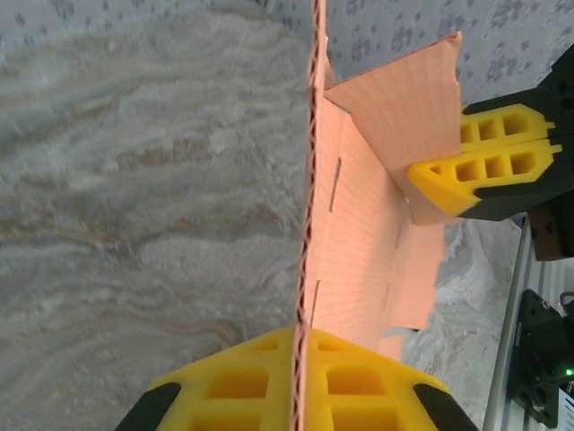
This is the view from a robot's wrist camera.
> Depth check: is point (x=113, y=133) in front of point (x=184, y=106) from the camera's point of view?
Yep
> Quick one: point (x=449, y=155) or point (x=9, y=119), which is farther out from the camera? Use a full sentence.
Between point (x=9, y=119) and point (x=449, y=155), the more distant from the lens is point (x=9, y=119).
> What is the distance between the camera and point (x=30, y=286)? Use a full sentence.
The depth of point (x=30, y=286) is 293 millimetres.
> Tell me the distance from the viewpoint to point (x=160, y=128). Use a full sentence.
The depth of point (x=160, y=128) is 441 millimetres.
> I'd like to know the distance between point (x=184, y=106) and point (x=113, y=133). Use a full sentence.
distance from point (x=184, y=106) to point (x=113, y=133) is roughly 107 millimetres
